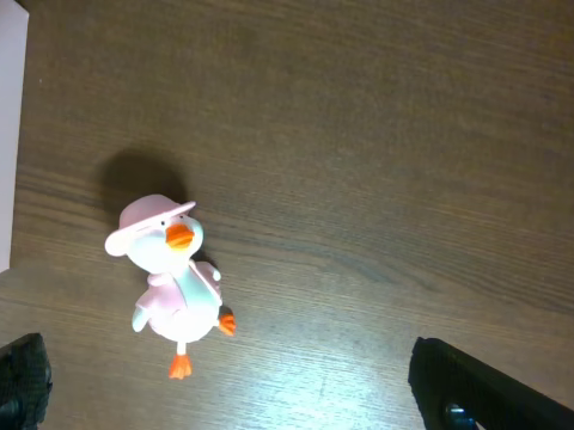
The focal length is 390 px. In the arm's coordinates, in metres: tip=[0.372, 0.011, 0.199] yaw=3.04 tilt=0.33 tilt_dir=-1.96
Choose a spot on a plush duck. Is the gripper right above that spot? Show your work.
Plush duck: at (157, 237)
Going straight down, the gripper lands at: (209, 229)
Error right in the image ≈ -0.035 m
Error up in the image ≈ 0.004 m
Image right, in the arm's axes = (cos(yaw), sin(yaw)) = (cos(3.04), sin(3.04)) = (-0.995, 0.101)
Image up, in the arm's axes = (-sin(yaw), cos(yaw)) = (-0.101, -0.995)
Move = error right × image right + error up × image up = -0.035 × (-0.995, 0.101) + 0.004 × (-0.101, -0.995) = (0.034, -0.008) m
Goal = tip + move = (0.372, 0.011) + (0.034, -0.008) = (0.406, 0.003) m
Distance to move = √(0.034² + (-0.008)²) = 0.035 m
Lined up (within 0.02 m)? 0.035 ≥ 0.02, so no
